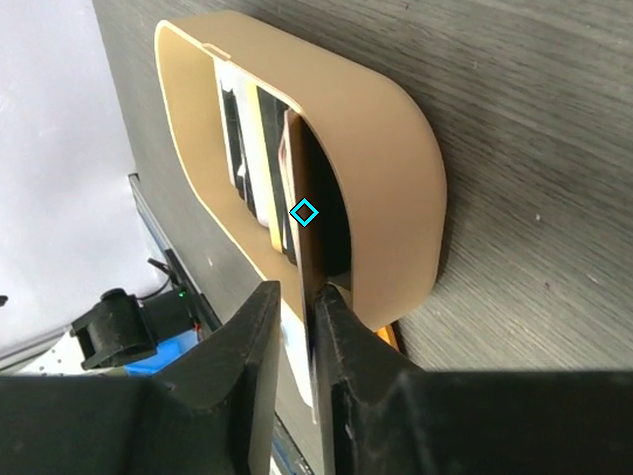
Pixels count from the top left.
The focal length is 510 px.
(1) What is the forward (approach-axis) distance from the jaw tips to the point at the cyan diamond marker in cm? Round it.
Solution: 1
